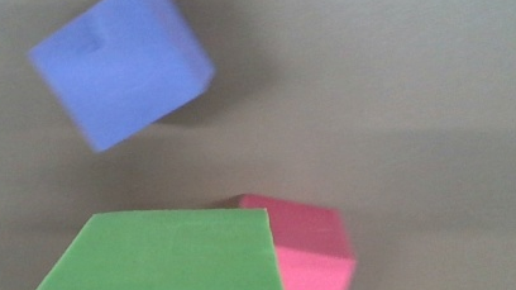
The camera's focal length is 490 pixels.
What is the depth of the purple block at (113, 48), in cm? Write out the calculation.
Real span ≈ 5.8 cm
Endpoints: (88, 10), (160, 118)
Span in pixels = √((160 − 88)² + (118 − 10)²) = 130 px
Distance = focal length × real span / span in pixels = 490 × 5.8 / 130 = 21.9 cm
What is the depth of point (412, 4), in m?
0.26
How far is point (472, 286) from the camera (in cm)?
31.7
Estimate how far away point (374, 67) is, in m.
0.27
